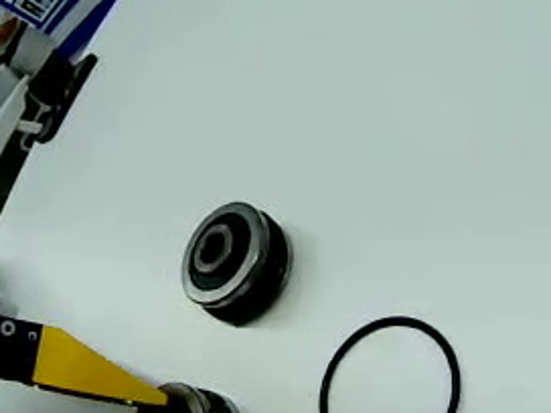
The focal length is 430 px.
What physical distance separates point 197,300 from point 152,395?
0.04 m

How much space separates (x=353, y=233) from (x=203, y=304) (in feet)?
0.19

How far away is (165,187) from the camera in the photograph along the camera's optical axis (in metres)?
0.25

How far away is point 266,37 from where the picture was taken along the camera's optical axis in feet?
0.84

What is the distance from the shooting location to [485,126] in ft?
0.43

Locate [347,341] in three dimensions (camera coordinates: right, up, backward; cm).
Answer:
(2.3, -4.0, -12.7)

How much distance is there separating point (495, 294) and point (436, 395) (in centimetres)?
3.1

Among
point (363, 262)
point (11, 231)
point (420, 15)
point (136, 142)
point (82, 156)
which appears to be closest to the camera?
point (363, 262)

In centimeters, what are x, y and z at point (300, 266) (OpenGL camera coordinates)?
(0.9, -2.1, -15.4)

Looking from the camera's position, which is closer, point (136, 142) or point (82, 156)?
point (136, 142)

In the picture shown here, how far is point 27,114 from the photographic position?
1.91 meters

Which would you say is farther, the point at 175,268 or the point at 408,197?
the point at 175,268

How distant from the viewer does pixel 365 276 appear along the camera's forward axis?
0.14 metres

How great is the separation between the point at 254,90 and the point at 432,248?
0.15 metres

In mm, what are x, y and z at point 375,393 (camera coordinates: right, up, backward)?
(31, -52, -112)

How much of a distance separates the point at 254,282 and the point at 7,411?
0.27 meters

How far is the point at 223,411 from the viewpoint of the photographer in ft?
0.43

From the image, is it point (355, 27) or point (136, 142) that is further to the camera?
point (136, 142)

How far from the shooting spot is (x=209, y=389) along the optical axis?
15.1 cm

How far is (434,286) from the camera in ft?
0.39

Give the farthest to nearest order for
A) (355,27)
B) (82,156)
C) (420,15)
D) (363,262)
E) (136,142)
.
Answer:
(82,156) → (136,142) → (355,27) → (420,15) → (363,262)

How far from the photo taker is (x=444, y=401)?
9.9 centimetres

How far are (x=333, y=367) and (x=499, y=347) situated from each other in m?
0.05
